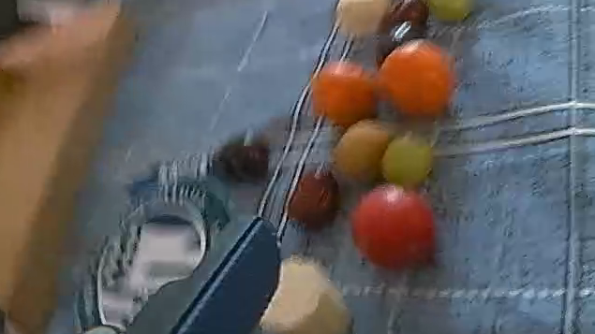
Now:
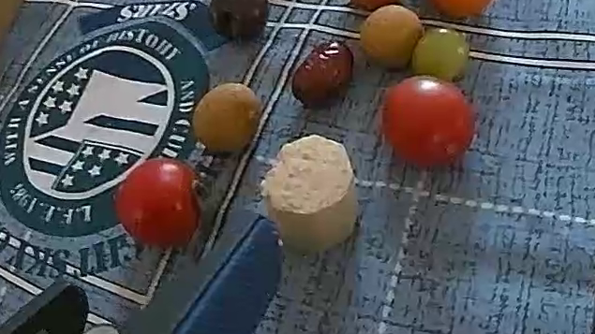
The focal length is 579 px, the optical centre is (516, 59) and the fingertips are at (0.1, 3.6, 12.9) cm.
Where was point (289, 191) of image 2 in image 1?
[277, 310]
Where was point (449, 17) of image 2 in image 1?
[416, 121]
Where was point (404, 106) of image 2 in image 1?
[366, 218]
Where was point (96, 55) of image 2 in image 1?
[143, 214]
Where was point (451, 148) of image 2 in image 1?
[413, 248]
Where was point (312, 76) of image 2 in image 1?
[303, 202]
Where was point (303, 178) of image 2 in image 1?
[286, 297]
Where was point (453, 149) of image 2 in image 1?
[416, 248]
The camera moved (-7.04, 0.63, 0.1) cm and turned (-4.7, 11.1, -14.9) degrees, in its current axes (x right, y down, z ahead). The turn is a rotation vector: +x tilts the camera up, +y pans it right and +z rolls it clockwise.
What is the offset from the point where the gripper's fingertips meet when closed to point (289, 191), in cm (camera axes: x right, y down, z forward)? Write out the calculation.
Match in image 1: (277, 310)
Lens distortion: too large to triangulate
Estimated depth: about 16.6 cm
Right of the camera: about -7.0 cm
Down from the camera: about 4.1 cm
From the fingertips = (right, down, depth) - fingertips = (-7.0, 4.1, 16.6) - (0.1, 3.6, 12.9) = (-7.1, 0.5, 3.7) cm
Between the fingers? no
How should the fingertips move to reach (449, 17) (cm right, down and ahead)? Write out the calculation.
Match in image 1: (416, 121)
Lens distortion: small
Corrected for the turn = (416, 121) rotated by (4.7, -11.1, 14.9) degrees = (289, 32)
Shift in x = 289 - 449 = -160 px
Pixels from centre = 289 - 516 = -227 px
Depth = (focal length * move right - pixels from centre * move ahead) / shift = (579 * (-7.04) - (-227) * 0.1) / (-160) = (-4076.16 - (-22.7)) / (-160) = -4053.46 / (-160) = 25.3 cm
Right of the camera = (x - centre x) * depth / focal length = (449 - 516) * 25.3 / 579 = -2.9 cm
Down from the camera = (y - centre y) * depth / focal length = (17 - 59) * 25.3 / 579 = -1.8 cm
From the fingertips = (right, down, depth) - fingertips = (-2.9, -1.8, 25.3) - (0.1, 3.6, 12.9) = (-3.0, -5.4, 12.4) cm
Between the fingers? no
